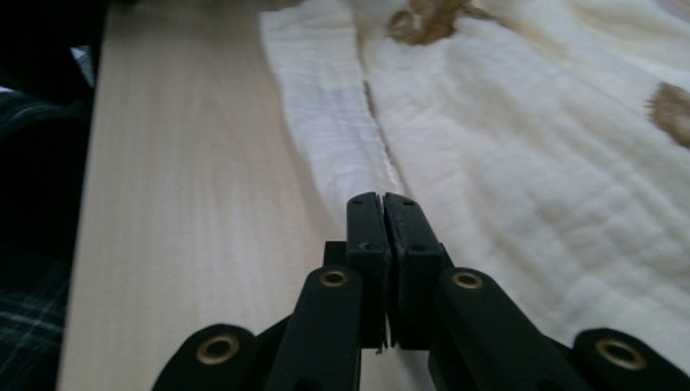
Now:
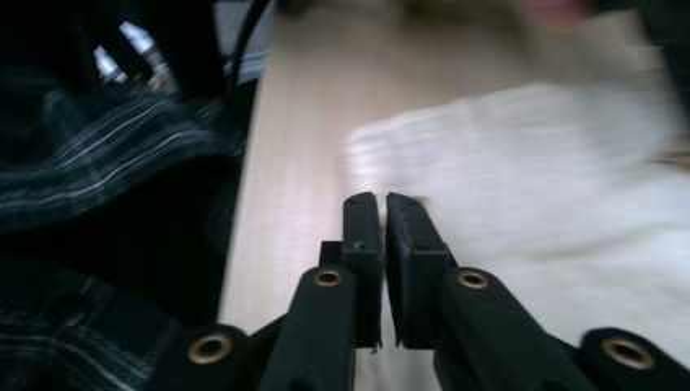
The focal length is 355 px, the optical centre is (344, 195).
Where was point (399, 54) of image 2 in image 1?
[205, 29]
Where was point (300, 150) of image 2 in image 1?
[135, 107]
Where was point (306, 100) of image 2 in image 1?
[137, 75]
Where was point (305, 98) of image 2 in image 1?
[136, 74]
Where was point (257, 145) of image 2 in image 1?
[101, 113]
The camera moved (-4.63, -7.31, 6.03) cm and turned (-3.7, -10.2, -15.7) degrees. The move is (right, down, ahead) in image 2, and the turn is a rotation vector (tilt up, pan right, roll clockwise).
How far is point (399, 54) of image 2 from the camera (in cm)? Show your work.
Same point in image 1: (205, 29)
Lens distortion: small
Without the rotation = (205, 29) rotated by (3.7, 10.2, 15.7) degrees = (321, -15)
Parallax in x = 321 - 399 = -78 px
Pixels from centre = 321 - 344 = -23 px
Depth = (focal length · move right - pixels from centre · move ahead) / parallax = (355 · (-4.63) - (-23) · 6.03) / (-78) = (-1643.65 - (-138.69)) / (-78) = -1504.96 / (-78) = 19.3 cm
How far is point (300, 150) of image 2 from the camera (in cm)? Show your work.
Same point in image 1: (135, 107)
Lens distortion: small
Without the rotation = (135, 107) rotated by (3.7, 10.2, 15.7) degrees = (240, 48)
Parallax in y = 48 - 150 = -102 px
Pixels from centre = 48 - 195 = -147 px
Depth = (focal length · move down - pixels from centre · move ahead) / parallax = (355 · (-7.31) - (-147) · 6.03) / (-102) = (-2595.05 - (-886.41)) / (-102) = -1708.64 / (-102) = 16.8 cm
